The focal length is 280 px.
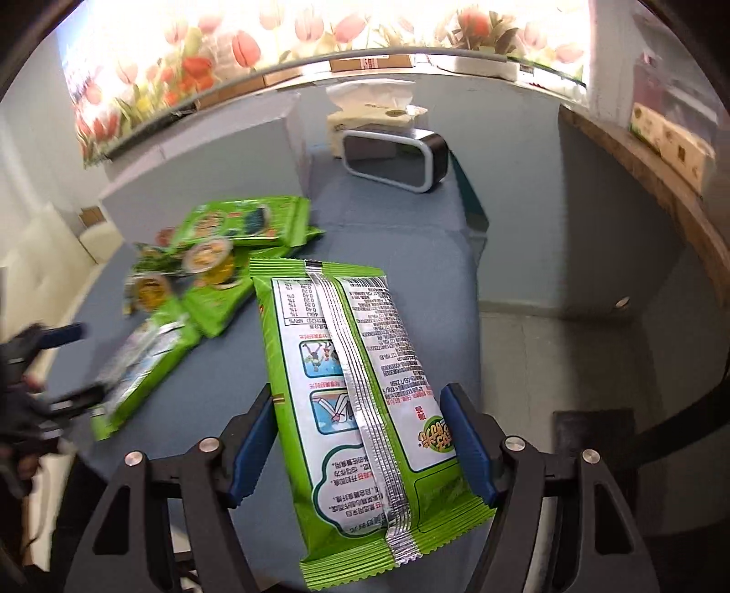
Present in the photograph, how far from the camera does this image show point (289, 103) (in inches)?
13.98

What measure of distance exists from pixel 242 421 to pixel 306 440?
23mm

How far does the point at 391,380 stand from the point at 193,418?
16.7 cm

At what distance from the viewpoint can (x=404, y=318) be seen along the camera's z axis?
211mm

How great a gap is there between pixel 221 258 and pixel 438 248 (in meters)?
0.20

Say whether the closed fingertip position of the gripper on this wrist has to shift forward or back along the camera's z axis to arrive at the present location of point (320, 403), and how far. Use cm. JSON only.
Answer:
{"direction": "back", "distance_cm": 3.5}

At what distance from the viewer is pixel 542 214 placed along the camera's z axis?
1.870 feet

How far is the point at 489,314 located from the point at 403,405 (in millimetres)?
924

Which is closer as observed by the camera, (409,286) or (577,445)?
(409,286)

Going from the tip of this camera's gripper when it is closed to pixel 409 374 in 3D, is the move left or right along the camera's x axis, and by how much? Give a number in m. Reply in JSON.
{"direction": "right", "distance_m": 0.019}

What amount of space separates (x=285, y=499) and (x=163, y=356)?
0.15m

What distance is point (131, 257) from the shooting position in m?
0.34

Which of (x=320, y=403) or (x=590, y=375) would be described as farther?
(x=590, y=375)

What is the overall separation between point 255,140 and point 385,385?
27.8 cm

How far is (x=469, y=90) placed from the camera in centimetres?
38.8

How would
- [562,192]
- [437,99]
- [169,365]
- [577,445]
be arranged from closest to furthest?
[169,365] → [437,99] → [562,192] → [577,445]

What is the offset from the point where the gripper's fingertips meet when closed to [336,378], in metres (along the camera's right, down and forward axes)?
(-0.010, -0.013, -0.027)

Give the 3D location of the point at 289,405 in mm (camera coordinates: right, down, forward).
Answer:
(-24, 32, 92)

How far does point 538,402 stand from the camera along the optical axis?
71.9 cm

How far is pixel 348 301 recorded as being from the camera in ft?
0.42

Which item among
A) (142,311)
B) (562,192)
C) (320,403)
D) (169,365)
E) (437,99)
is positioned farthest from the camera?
(562,192)

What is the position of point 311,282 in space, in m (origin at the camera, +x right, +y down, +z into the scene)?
(-0.023, -0.015, 0.132)

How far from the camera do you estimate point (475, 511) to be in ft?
0.28

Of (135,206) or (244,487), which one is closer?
(244,487)

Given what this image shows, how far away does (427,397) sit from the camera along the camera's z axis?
0.11m

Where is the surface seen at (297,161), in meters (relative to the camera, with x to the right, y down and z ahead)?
(-0.070, -0.171, 0.275)

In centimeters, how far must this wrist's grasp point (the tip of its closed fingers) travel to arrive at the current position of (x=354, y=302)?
4.2
